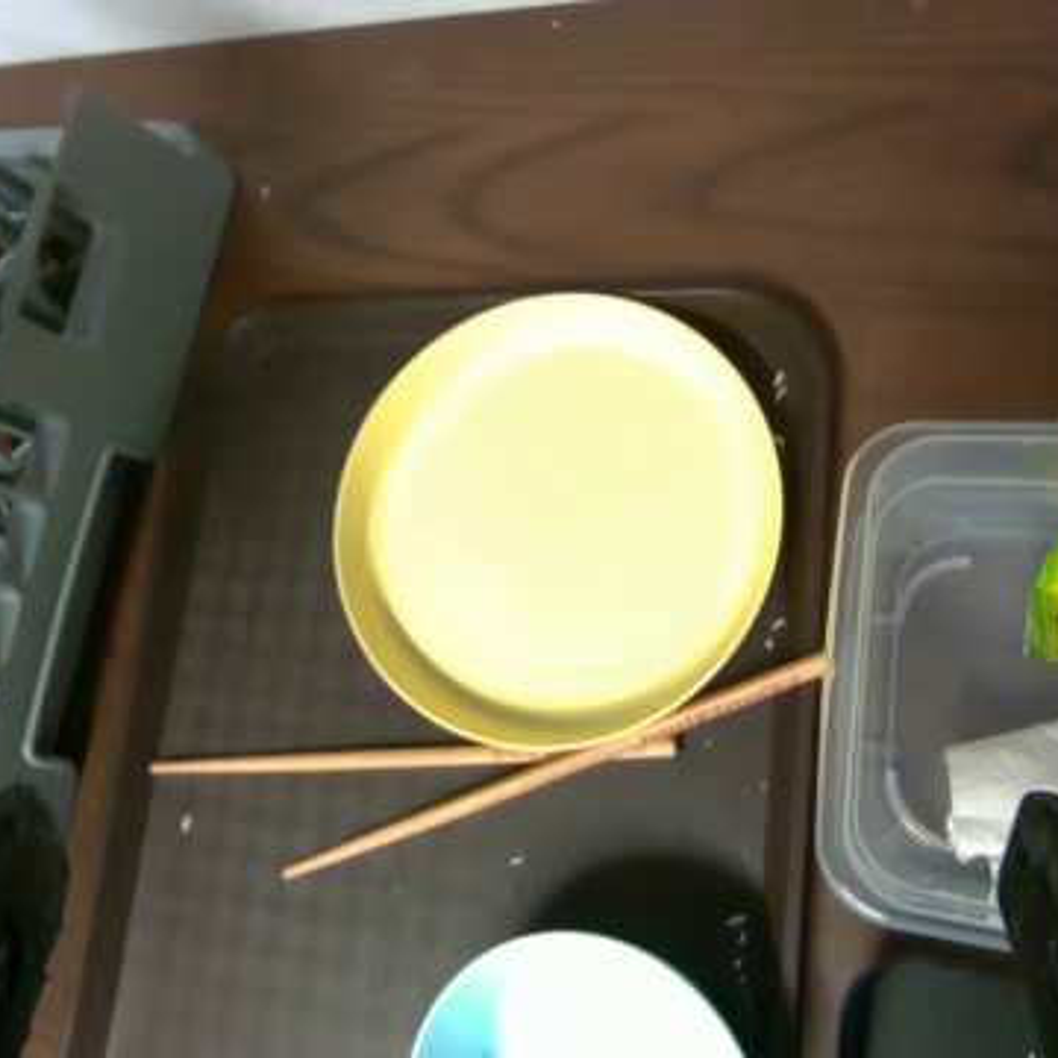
[request] Compute the depth of the plate at (559, 518) in camera coordinates.
(1) 39.5 cm
(2) 70.8 cm
[reply] 1
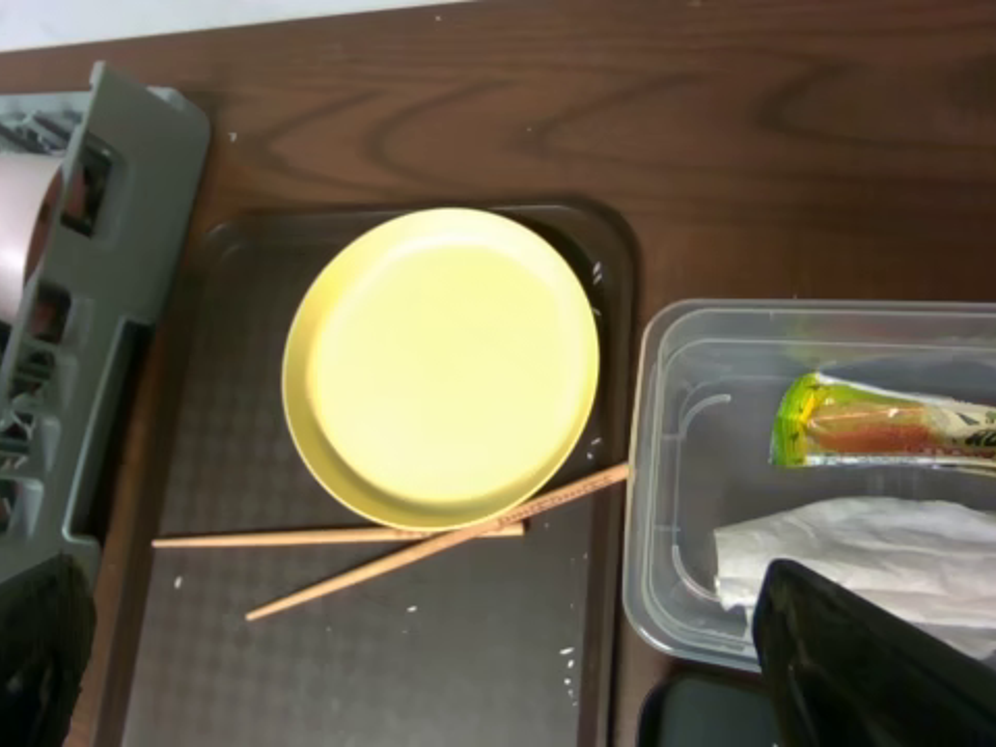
[request] Compute the depth of the plate in camera coordinates.
(1) 39.5 cm
(2) 24.5 cm
[reply] 1
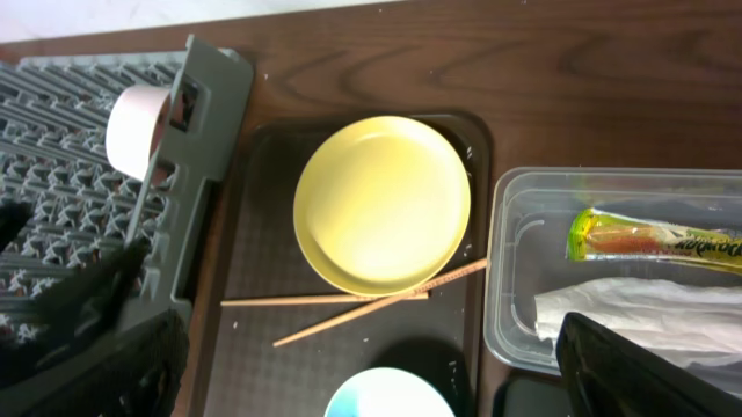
[request] Compute the depth of the plate at (383, 200) in camera coordinates.
(1) 39.4 cm
(2) 20.5 cm
[reply] 1
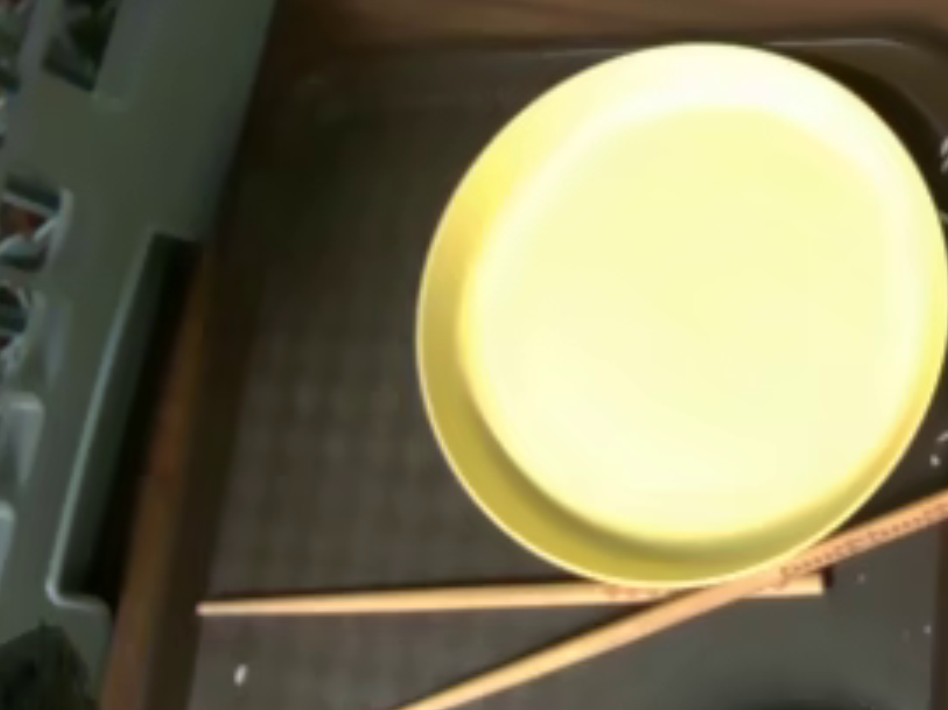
[request] Compute the depth of the plate at (687, 302) in camera coordinates.
(1) 22.6 cm
(2) 39.4 cm
(3) 119.4 cm
(4) 68.6 cm
[reply] 2
